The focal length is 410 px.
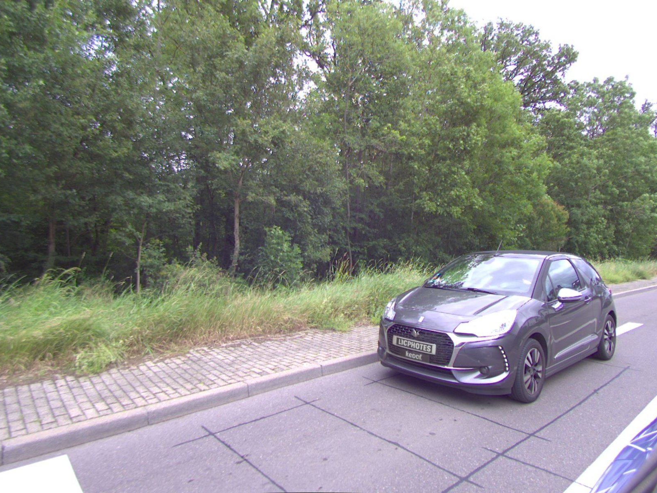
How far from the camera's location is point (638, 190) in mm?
33316

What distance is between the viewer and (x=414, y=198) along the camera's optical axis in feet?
67.1

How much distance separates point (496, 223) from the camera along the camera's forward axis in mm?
20139

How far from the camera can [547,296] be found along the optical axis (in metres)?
4.43

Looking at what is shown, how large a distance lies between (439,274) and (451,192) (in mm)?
12482

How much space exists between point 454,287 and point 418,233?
1739 centimetres

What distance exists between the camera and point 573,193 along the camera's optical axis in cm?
3101

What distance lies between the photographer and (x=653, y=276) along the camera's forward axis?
20.3 metres

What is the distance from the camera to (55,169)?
8.25 m

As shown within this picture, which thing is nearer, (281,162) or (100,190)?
(100,190)

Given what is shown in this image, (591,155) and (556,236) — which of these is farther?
(591,155)

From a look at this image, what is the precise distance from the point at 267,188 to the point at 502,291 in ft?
27.0

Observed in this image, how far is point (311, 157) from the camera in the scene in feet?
37.9

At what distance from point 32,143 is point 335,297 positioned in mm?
6514

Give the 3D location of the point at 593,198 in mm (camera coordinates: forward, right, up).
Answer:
(30344, 19231, 3339)

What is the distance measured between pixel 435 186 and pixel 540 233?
9.83m

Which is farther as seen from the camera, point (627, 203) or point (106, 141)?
point (627, 203)

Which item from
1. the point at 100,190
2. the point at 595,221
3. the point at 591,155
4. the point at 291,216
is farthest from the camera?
the point at 595,221

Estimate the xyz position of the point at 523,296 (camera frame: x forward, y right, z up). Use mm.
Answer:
(4264, 1996, -494)

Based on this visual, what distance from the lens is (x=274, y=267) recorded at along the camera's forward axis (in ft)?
37.0

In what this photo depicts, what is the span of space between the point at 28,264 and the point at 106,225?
2.72 m

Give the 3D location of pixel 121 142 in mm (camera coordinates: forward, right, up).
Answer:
(8884, -4622, 2226)

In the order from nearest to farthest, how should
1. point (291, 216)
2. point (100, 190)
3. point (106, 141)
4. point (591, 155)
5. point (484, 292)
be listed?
point (484, 292)
point (106, 141)
point (100, 190)
point (291, 216)
point (591, 155)
